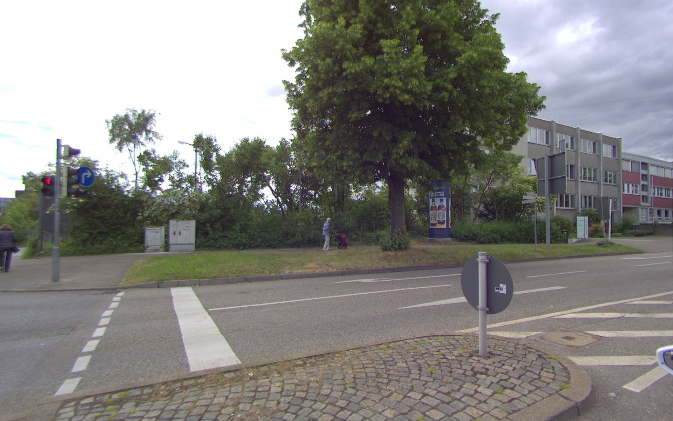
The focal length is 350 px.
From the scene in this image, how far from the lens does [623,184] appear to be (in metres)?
47.8

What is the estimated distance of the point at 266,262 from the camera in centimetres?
1071

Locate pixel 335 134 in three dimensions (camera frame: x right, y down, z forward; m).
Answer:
(-0.12, -2.82, 12.91)

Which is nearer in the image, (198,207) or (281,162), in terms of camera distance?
(198,207)

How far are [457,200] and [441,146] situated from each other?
15702 mm

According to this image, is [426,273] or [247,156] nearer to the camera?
[426,273]

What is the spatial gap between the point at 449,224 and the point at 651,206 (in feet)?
159

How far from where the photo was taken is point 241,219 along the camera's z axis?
18.0 m

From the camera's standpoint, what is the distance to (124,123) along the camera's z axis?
17.2 m

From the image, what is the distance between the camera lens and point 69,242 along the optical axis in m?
14.9

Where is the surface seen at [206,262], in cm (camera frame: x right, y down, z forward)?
(-387, 137, 1007)

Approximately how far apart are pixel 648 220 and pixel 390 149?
46.6 metres

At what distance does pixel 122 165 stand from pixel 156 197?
6.21 ft

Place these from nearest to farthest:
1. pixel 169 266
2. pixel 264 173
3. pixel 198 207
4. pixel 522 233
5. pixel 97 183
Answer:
1. pixel 169 266
2. pixel 97 183
3. pixel 198 207
4. pixel 264 173
5. pixel 522 233

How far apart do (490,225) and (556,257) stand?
917cm

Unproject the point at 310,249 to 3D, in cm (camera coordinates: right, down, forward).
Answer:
(-119, 150, 1457)

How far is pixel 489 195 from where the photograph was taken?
28.6m

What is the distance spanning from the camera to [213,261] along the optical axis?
1008 centimetres

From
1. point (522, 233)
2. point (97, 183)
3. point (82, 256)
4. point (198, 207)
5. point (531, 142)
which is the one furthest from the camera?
point (531, 142)

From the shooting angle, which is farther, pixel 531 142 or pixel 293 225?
pixel 531 142

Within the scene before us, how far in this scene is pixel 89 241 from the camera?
1503cm

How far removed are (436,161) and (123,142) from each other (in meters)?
14.4

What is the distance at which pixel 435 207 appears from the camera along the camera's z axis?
2199 cm
